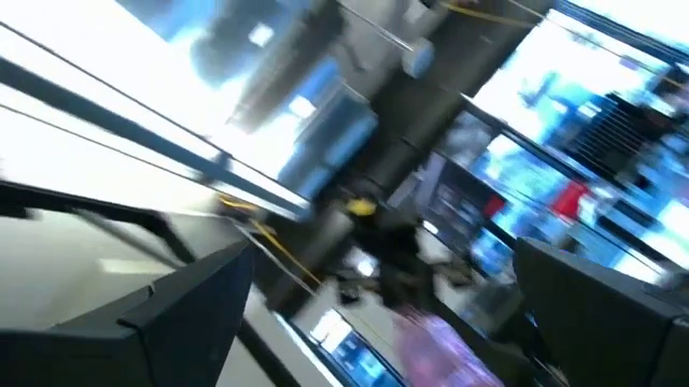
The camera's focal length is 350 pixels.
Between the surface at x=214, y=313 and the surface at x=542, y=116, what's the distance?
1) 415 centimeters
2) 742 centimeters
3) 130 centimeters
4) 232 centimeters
1

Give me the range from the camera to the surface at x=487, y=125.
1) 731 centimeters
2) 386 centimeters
2

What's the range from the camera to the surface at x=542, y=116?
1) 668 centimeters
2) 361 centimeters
2

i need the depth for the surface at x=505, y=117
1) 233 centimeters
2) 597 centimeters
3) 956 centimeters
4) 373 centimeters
4

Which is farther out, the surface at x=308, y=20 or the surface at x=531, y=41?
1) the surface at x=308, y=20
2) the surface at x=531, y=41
2

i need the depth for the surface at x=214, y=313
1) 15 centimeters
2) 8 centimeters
2

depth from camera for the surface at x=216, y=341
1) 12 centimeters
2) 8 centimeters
2

